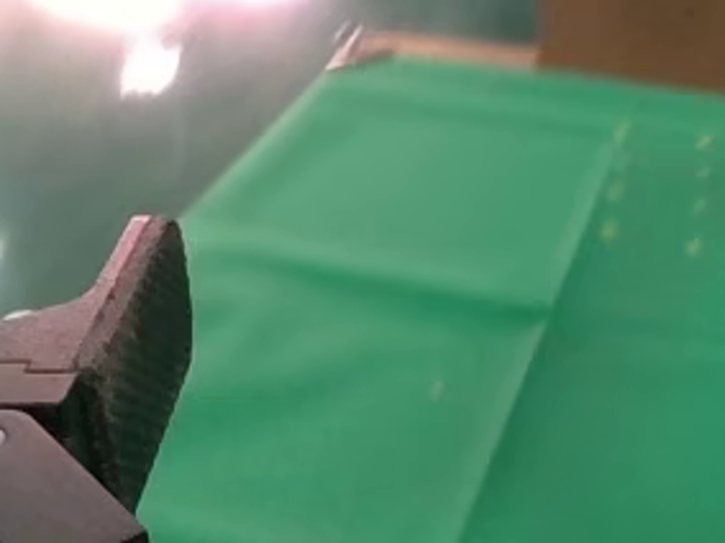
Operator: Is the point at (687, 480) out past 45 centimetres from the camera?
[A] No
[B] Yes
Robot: B
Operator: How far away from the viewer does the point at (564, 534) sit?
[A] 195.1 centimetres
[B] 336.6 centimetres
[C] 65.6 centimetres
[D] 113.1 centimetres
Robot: C
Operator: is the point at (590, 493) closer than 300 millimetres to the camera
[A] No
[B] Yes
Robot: A
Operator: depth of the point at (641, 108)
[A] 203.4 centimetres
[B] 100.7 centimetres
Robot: B
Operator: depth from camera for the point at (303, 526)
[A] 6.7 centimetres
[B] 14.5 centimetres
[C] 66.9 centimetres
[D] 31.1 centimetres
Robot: C
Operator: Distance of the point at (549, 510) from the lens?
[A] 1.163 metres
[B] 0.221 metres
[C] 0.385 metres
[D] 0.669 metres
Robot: D
